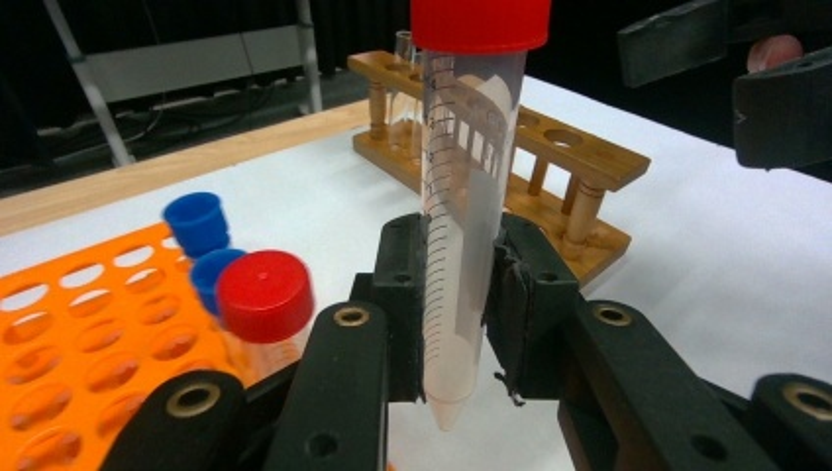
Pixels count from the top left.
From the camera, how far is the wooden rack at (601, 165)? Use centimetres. 22.2 centimetres
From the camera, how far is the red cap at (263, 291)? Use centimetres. 9.4 centimetres
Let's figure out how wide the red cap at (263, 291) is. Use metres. 0.020 metres
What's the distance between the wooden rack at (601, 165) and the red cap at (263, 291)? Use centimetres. 18.9 centimetres
